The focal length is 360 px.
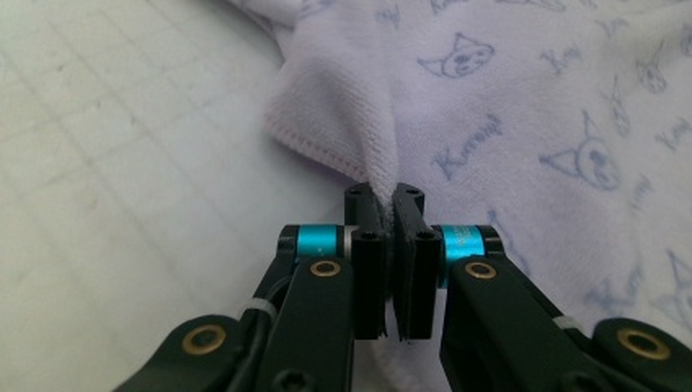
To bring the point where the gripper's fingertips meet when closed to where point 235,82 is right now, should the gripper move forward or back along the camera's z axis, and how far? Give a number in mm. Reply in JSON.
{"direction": "forward", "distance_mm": 30}

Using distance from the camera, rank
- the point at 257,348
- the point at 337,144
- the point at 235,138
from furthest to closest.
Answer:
1. the point at 235,138
2. the point at 337,144
3. the point at 257,348

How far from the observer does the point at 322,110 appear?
0.351ft

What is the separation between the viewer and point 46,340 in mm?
87

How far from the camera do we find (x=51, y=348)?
8.7 centimetres

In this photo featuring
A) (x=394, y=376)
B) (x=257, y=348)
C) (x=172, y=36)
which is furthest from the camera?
(x=172, y=36)

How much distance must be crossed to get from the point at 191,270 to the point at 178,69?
8.7 cm

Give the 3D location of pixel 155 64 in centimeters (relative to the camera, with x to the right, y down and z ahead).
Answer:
(-7.7, -5.3, 14.2)

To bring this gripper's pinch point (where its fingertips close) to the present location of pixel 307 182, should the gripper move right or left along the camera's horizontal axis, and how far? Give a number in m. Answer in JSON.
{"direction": "left", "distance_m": 0.023}

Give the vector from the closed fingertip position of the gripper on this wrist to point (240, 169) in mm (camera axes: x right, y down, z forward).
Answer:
(-46, -17, 9)

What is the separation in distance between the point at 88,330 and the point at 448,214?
4.09 inches

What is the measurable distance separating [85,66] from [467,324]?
16.0 cm

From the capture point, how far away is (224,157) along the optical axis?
0.407 feet

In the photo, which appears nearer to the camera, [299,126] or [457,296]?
[457,296]

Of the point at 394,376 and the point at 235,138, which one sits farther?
the point at 235,138

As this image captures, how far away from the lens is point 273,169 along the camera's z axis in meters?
0.125

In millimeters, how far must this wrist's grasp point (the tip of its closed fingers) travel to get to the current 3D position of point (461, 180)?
33

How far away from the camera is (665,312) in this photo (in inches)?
3.96

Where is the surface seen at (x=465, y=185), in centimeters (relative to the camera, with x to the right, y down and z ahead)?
(4.0, -0.4, 11.9)

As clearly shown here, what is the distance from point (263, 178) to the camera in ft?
0.401

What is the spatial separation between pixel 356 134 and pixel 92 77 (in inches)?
4.25

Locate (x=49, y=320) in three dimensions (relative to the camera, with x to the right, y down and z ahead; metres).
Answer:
(-0.076, 0.032, 0.090)

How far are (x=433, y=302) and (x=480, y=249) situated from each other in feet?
0.053

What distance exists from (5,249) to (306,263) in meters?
0.089

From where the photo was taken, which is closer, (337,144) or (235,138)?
(337,144)

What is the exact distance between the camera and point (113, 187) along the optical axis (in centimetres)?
11.2

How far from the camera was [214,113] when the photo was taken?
134mm
